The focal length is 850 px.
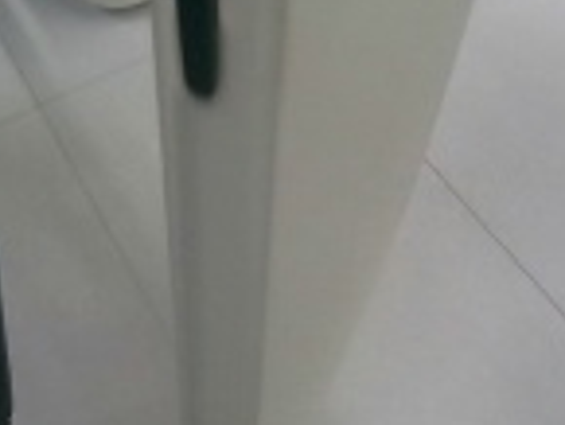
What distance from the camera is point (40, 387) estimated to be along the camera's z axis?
226 millimetres

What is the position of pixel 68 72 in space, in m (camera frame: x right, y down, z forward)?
(-0.073, -0.048, 0.295)

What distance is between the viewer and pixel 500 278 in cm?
22.9

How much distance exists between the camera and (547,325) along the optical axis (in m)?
0.220

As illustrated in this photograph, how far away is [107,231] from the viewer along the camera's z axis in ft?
0.832

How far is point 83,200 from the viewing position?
262mm

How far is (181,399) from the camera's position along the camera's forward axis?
214 millimetres

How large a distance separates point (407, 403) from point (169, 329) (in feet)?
0.220

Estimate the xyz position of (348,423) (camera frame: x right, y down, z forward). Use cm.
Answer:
(1.7, 5.3, 21.1)

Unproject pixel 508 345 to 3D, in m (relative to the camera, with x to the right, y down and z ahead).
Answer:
(0.059, 0.034, 0.218)

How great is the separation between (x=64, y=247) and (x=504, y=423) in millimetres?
134

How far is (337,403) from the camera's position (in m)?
0.214

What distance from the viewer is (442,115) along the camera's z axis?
10.46 inches

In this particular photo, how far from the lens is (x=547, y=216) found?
0.785 feet
